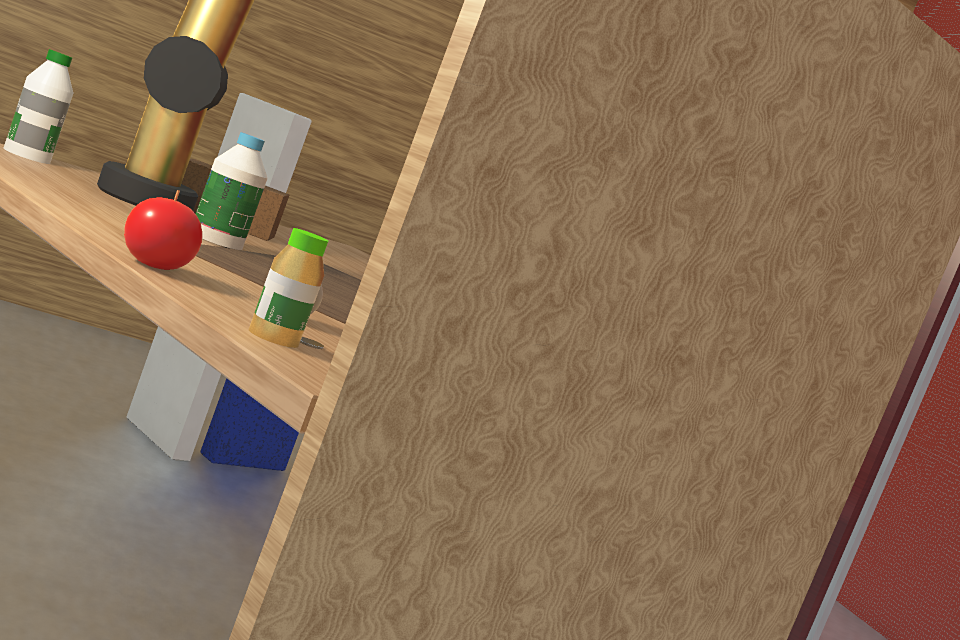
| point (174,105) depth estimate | 5 feet |
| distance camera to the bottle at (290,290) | 3 feet |
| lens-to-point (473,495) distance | 3 feet |
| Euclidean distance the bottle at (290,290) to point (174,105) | 2 feet |
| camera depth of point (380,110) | 13 feet |
